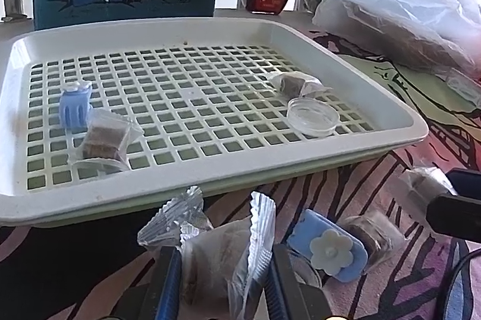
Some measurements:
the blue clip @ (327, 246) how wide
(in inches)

around 0.9 in

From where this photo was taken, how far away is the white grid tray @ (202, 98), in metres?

around 0.294 m

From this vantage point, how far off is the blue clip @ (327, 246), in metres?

around 0.169 m

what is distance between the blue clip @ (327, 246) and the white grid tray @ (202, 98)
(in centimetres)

around 17.0 cm

